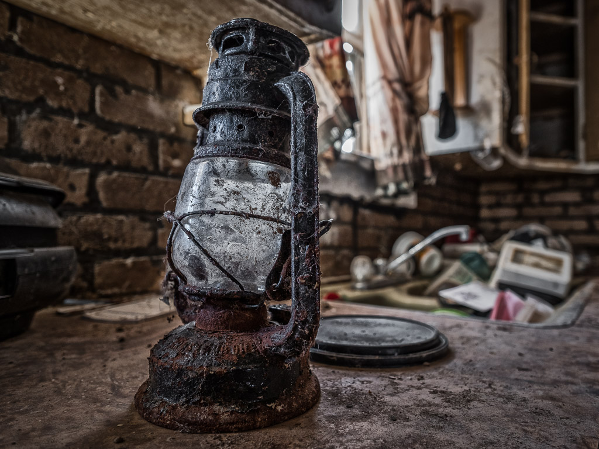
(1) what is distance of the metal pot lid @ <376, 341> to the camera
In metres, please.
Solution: around 0.412 m
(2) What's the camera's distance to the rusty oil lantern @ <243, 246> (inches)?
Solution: around 11.4 in
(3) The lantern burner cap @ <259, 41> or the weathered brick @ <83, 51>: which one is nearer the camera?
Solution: the lantern burner cap
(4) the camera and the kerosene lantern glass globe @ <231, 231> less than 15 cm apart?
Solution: no
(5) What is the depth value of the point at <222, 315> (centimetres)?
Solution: around 30.2 cm
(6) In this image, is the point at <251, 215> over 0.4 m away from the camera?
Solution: no
